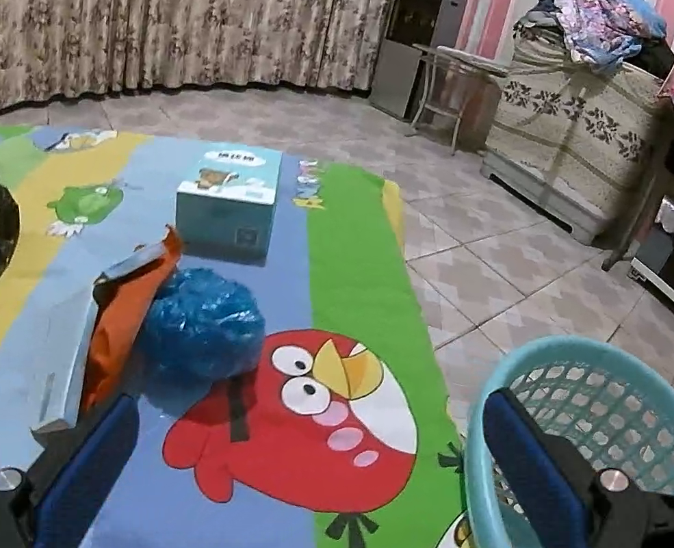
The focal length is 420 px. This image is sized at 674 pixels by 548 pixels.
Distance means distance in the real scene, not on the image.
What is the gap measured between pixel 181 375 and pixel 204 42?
2459 mm

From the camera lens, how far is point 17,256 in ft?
0.800

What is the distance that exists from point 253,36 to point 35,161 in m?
2.341

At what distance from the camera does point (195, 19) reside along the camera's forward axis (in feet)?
6.495

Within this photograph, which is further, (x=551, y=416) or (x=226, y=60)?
(x=226, y=60)

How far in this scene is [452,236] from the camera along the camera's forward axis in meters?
1.471

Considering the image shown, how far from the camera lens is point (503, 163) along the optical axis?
1983 millimetres

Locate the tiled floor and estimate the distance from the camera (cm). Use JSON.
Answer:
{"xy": [513, 258], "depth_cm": 145.9}

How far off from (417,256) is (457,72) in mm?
1616

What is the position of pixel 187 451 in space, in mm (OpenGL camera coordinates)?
(-69, -84, -177)

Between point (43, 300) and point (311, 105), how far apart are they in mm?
2473

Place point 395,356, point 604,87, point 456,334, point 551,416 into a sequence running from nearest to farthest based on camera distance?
1. point 395,356
2. point 551,416
3. point 456,334
4. point 604,87

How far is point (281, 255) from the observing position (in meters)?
0.317

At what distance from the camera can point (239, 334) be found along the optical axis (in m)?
0.190

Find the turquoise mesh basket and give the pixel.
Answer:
(602, 408)

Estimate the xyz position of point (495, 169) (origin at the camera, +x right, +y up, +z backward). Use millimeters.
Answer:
(829, 537, -2034)

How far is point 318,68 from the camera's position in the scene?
260.6 centimetres

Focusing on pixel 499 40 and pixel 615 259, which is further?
pixel 499 40

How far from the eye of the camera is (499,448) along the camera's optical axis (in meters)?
0.097
